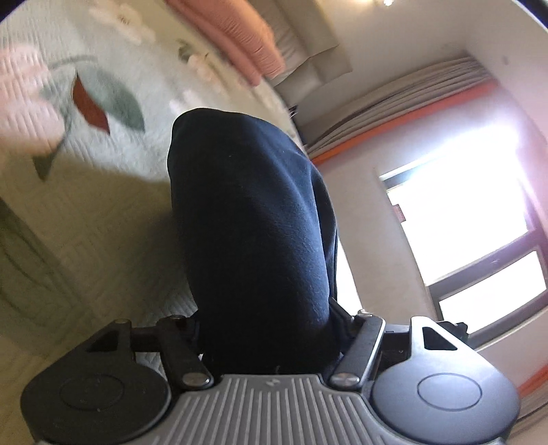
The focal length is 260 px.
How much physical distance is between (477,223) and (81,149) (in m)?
2.179

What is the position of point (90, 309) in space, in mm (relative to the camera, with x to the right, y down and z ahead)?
(-116, 44, 128)

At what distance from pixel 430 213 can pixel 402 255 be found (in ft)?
1.396

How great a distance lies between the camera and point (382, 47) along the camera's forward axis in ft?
4.499

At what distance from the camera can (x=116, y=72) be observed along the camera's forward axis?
0.224 m

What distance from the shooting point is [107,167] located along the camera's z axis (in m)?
0.184

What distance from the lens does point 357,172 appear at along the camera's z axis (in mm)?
1872

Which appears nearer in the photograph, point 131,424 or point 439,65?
point 131,424

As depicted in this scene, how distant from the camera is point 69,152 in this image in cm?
14.7

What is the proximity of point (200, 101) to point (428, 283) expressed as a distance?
187.3cm

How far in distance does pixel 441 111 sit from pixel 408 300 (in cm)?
160.7

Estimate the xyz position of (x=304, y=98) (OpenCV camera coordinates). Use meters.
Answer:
(0.276, -1.152, 1.800)

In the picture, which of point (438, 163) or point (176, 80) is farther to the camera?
point (438, 163)

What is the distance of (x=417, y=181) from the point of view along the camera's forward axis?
1743mm

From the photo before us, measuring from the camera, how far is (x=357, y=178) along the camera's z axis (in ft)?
6.118

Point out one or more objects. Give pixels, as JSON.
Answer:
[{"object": "folded navy garment", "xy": [253, 219]}]

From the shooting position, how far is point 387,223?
172.7cm

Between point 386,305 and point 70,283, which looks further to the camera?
point 386,305
